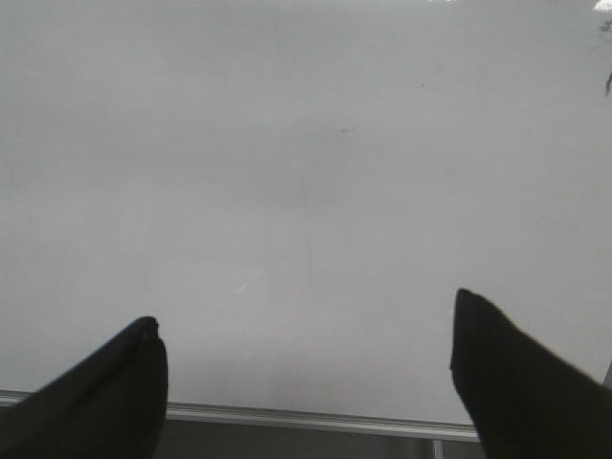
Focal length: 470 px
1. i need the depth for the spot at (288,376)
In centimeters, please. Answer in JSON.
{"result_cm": 39.5}
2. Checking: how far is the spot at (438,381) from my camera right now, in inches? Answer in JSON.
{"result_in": 15.3}
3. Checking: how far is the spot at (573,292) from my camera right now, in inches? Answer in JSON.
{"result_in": 13.6}
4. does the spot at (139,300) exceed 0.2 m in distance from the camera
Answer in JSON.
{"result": true}
